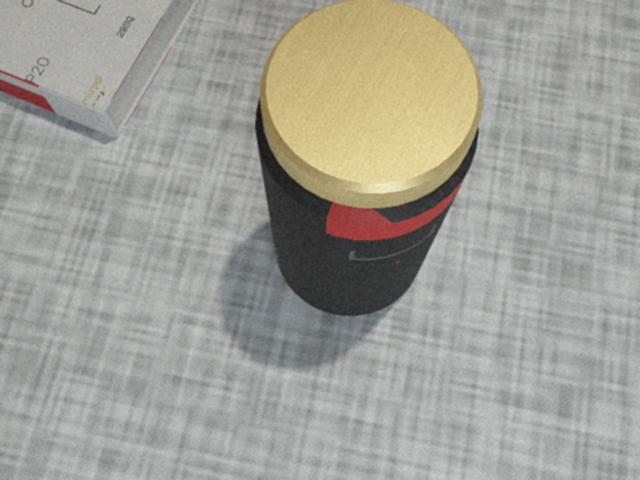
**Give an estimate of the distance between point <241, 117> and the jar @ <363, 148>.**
17.9 cm

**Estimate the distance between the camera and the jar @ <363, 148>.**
19.4 cm

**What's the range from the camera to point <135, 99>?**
36.2 cm

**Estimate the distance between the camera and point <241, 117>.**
36.1 cm

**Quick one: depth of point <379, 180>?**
19.1 cm

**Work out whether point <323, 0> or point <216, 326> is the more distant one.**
Point <323, 0>

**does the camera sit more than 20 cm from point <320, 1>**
Yes

